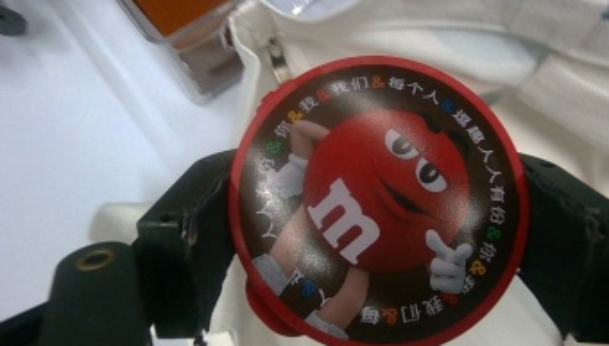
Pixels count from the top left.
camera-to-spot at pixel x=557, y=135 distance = 228 millimetres
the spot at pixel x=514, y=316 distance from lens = 227 millimetres
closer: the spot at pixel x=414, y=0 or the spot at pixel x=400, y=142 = the spot at pixel x=400, y=142
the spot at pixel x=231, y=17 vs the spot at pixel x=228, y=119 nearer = the spot at pixel x=231, y=17
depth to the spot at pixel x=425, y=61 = 176 millimetres
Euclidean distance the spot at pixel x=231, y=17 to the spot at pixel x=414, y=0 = 73 millimetres
